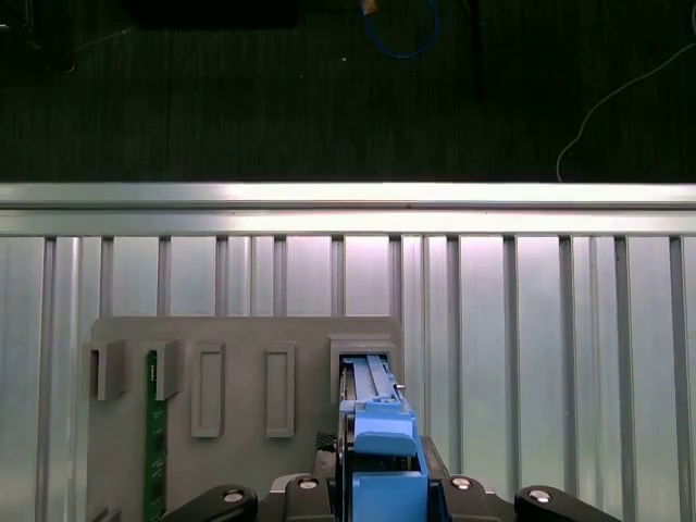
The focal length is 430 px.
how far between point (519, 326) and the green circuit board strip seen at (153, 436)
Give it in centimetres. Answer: Roughly 24.9 cm
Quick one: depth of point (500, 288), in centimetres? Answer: Roughly 29.8 cm
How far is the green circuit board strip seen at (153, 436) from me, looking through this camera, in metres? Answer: Roughly 0.264 m
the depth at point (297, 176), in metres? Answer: Roughly 1.095 m
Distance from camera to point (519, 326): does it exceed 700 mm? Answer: Nope
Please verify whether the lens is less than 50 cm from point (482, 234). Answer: Yep
